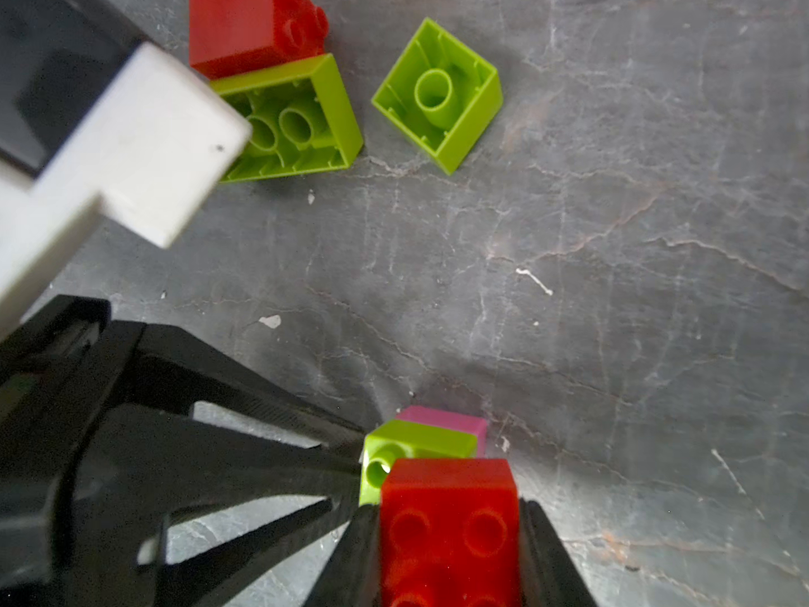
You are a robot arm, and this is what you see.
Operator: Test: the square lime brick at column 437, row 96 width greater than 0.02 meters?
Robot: Yes.
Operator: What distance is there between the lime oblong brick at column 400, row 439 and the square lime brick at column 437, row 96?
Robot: 0.109 meters.
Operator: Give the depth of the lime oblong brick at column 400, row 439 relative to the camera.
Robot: 0.113 meters.
